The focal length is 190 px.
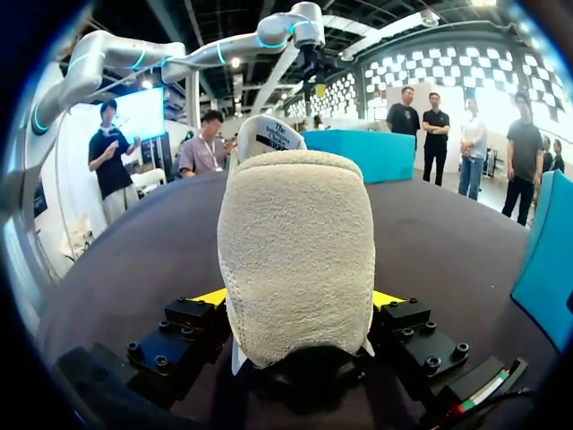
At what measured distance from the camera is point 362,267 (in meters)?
0.063

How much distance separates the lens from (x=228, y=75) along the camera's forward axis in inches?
186.19

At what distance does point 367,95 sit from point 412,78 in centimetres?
163.4

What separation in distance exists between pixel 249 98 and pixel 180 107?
9.066 feet

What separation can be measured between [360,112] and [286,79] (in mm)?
3174

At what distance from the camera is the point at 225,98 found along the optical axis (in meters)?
5.788

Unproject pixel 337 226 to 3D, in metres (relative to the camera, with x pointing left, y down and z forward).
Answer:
(-0.013, 0.002, 0.061)

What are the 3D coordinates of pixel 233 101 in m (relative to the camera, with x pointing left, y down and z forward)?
(2.544, -4.603, 5.948)

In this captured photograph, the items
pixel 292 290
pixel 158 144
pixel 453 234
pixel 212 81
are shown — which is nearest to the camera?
pixel 292 290

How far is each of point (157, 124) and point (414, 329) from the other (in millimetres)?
2491

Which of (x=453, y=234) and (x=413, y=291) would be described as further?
(x=453, y=234)

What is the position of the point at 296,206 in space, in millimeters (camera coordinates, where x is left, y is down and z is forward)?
(1, -4, 60)

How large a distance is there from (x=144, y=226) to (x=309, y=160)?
422 millimetres

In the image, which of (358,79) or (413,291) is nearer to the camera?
(413,291)

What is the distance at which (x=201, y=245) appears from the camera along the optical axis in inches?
9.26

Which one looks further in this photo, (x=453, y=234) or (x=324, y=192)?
(x=453, y=234)

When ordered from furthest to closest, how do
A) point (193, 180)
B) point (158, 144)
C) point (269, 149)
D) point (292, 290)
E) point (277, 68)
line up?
point (277, 68), point (158, 144), point (193, 180), point (269, 149), point (292, 290)

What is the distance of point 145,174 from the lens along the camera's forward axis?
1594mm

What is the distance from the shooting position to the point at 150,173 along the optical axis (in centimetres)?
163.2

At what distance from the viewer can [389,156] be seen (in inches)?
17.90

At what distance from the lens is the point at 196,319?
0.066 metres

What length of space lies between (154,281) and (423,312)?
248mm

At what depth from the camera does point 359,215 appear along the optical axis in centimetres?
6.4
